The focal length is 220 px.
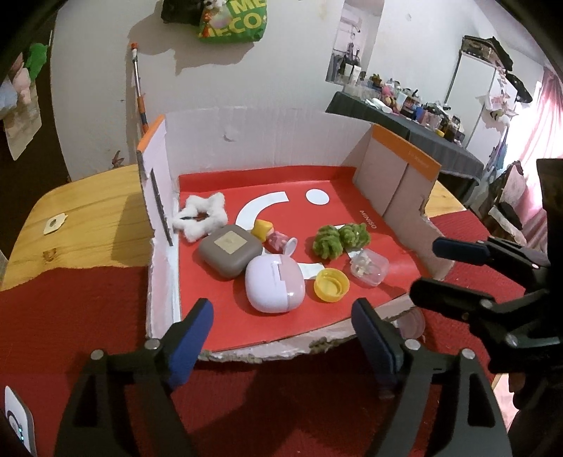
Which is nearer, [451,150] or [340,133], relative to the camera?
[340,133]

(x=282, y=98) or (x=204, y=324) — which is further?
(x=282, y=98)

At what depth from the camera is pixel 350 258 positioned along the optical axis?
219 millimetres

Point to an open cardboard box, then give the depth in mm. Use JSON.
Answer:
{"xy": [264, 140], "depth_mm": 241}

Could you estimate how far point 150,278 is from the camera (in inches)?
4.66

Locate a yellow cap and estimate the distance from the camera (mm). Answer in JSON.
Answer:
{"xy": [332, 284], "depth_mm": 184}

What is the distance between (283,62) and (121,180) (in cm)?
116.1

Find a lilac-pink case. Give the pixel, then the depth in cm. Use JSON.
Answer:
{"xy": [274, 284], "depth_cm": 15.4}

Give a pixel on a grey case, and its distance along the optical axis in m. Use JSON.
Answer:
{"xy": [230, 251], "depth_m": 0.178}

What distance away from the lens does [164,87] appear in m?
0.804

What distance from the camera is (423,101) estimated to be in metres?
1.229

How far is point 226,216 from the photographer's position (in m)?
0.210

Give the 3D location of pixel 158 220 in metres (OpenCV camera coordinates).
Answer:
(-0.104, -0.020, 0.160)

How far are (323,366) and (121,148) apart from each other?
1456mm

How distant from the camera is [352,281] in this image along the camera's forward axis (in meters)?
0.197

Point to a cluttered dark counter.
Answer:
(404, 116)

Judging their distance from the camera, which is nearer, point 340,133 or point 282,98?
point 340,133

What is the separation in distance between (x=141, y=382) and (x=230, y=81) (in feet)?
4.285

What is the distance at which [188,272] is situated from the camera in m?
0.179

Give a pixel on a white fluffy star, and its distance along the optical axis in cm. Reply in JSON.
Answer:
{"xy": [202, 218], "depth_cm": 21.8}

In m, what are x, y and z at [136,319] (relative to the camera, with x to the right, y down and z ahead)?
(-0.121, 0.063, 0.143)

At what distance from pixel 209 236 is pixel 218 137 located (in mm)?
118

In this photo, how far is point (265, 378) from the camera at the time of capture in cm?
13.4
